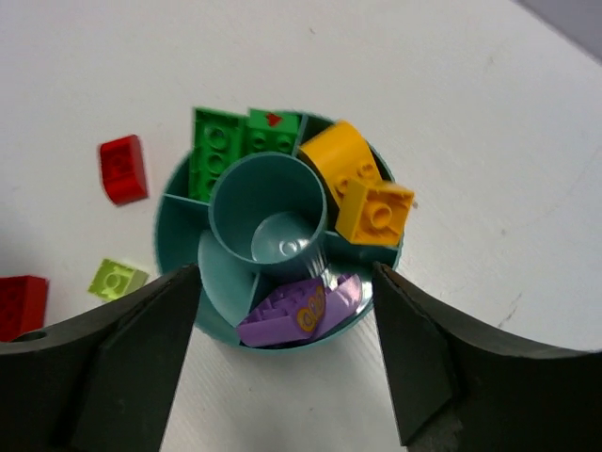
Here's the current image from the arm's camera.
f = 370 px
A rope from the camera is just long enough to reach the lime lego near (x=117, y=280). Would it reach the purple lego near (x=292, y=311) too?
yes
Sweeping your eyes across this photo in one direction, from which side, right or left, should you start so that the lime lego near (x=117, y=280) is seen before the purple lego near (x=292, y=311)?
left
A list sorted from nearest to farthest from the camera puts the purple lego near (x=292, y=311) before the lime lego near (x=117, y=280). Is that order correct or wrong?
correct
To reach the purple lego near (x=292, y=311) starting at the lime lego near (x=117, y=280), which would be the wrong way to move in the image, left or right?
left
